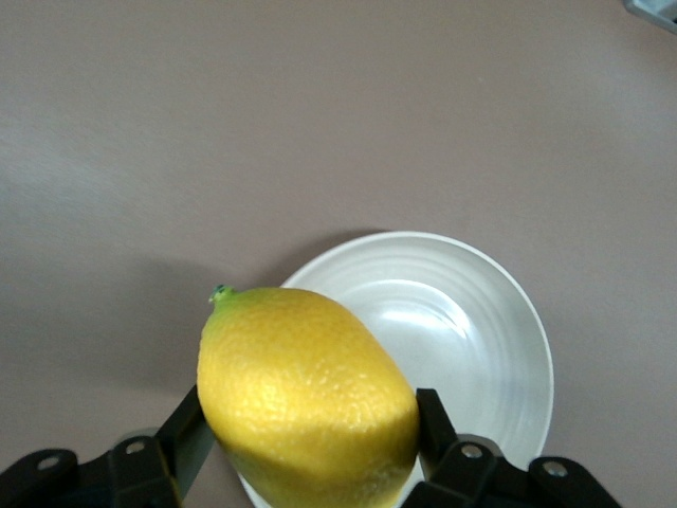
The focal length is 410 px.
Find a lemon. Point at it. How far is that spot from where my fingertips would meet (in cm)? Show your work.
Where the fingertips would meet: pixel (316, 413), depth ≈ 16.4 cm
Lemon: pixel (311, 410), depth ≈ 11.9 cm
Forward = object depth - fingertip depth = 11.9 - 16.4 = -4.5 cm
Right of the fingertips ≈ 0.2 cm
Down from the fingertips ≈ -1.8 cm
Total distance = sqrt(forward^2 + right^2 + down^2) = sqrt((-4.5)^2 + 0.2^2 + (-1.8)^2) = 4.9 cm
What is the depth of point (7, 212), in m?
0.216
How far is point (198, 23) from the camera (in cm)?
23.5
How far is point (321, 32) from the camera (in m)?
0.251
